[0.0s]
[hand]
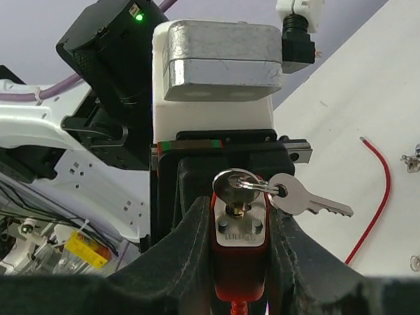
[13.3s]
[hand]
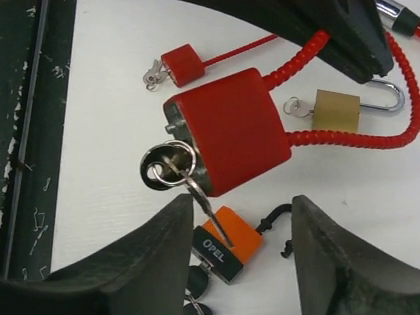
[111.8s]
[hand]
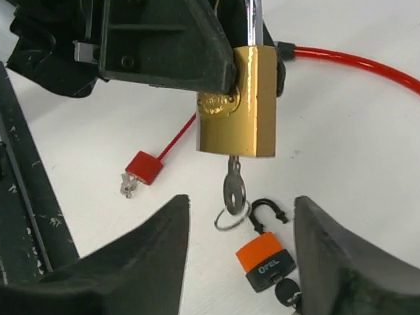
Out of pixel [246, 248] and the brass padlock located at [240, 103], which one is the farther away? Pixel [246, 248]
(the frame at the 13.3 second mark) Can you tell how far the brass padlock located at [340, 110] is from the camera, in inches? 13.3 inches
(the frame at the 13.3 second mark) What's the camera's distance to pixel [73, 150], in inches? 14.1 inches
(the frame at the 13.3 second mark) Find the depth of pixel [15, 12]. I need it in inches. 17.4 inches
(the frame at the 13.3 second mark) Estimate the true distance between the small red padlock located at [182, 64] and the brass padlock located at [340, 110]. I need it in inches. 6.0 inches
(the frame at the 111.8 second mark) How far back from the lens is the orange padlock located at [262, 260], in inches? 14.1 inches
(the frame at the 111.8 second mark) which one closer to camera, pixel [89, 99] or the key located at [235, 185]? The key located at [235, 185]
